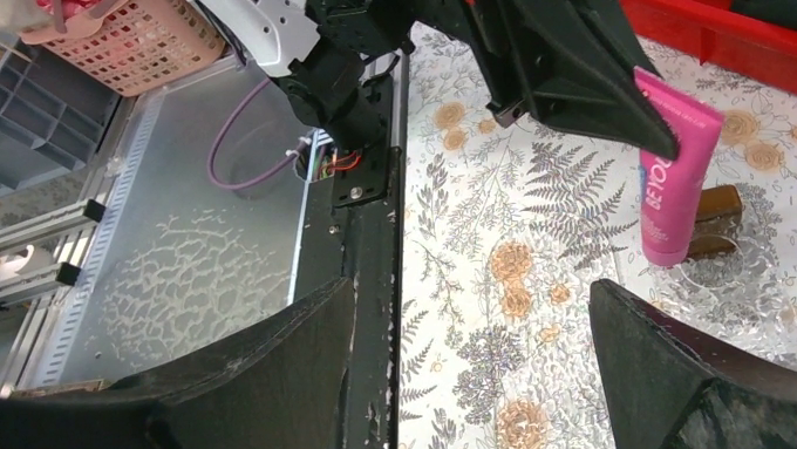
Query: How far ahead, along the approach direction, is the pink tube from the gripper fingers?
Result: The pink tube is 9.7 cm ahead.
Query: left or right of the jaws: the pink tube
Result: Going by the photo, right.
